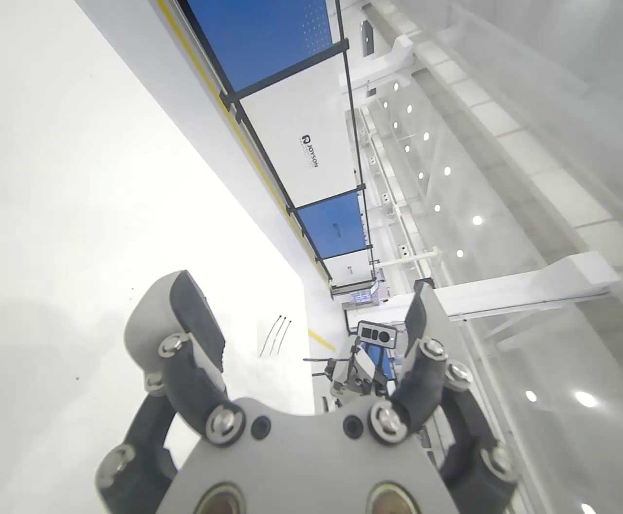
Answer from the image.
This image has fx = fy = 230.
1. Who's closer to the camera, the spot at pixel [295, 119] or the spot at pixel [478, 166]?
The spot at pixel [295, 119]
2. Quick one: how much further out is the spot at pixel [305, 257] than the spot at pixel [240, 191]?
Approx. 1.33 m
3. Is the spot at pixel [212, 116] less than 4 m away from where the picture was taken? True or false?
True
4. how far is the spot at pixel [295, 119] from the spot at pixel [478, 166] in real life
Approx. 3.51 m
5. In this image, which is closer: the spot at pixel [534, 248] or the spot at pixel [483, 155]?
The spot at pixel [534, 248]
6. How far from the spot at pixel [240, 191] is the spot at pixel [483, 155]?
Approx. 3.98 m
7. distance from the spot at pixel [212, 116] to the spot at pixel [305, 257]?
Approx. 1.78 m
